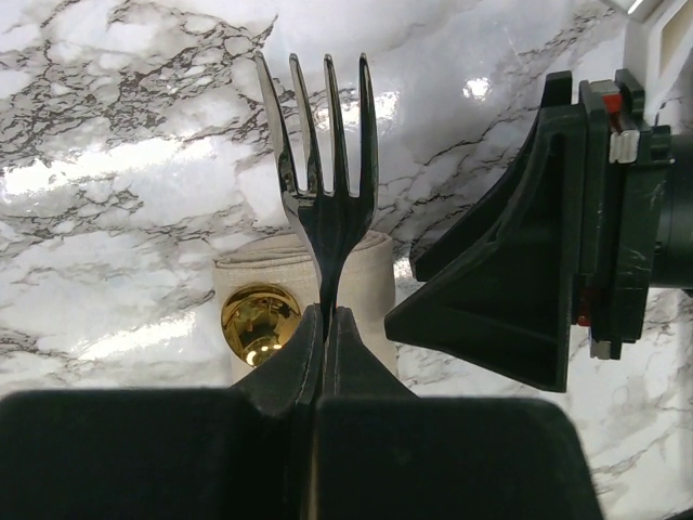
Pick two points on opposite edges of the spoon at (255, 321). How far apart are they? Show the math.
True span ≈ 4.1 cm
Opposite edges: (230, 347), (287, 290)
Apparent span = √((287 − 230)² + (347 − 290)²) = 81 px
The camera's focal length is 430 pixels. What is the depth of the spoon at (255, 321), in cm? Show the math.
Distance = focal length × true span / apparent span = 430 × 4.1 / 81 = 21.8 cm
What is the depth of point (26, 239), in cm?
19.9
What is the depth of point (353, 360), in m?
0.096
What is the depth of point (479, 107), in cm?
23.2
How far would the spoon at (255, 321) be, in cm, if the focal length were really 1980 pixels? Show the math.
Distance = focal length × true span / apparent span = 1980 × 4.1 / 81 = 100.2 cm
